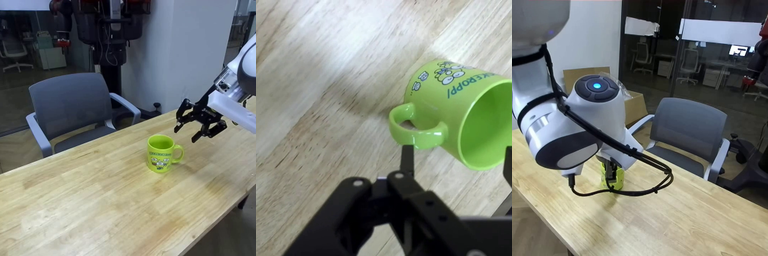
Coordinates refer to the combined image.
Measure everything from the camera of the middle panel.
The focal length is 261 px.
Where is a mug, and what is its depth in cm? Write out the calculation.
Location: (441, 103)
Opposite edges: (447, 152), (476, 68)
Size in pixels = sqrt((476 - 447)^2 + (152 - 68)^2) = 89 px
True size: about 7.8 cm
Depth = focal length * true size / size in pixels = 261 * 7.8 / 89 = 22.9 cm
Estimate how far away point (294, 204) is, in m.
0.263
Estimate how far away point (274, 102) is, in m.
0.217
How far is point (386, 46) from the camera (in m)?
0.246
